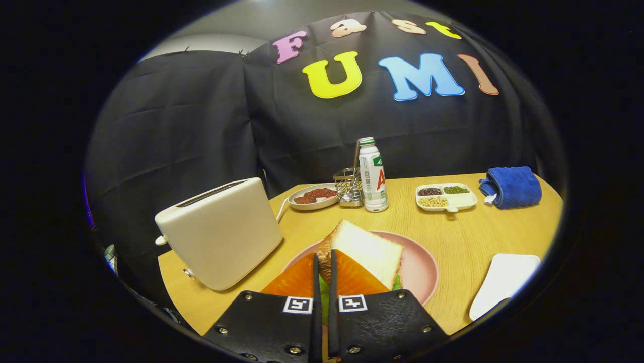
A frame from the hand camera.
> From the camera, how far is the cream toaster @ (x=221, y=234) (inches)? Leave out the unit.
7.9
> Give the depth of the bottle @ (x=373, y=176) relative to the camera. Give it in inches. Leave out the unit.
14.3
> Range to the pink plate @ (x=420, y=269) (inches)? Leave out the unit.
5.8
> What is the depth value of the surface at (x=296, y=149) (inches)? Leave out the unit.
32.5
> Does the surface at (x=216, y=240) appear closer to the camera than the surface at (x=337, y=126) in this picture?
yes
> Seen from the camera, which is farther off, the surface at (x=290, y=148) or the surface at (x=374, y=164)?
surface at (x=290, y=148)
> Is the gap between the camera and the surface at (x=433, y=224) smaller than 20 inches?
yes
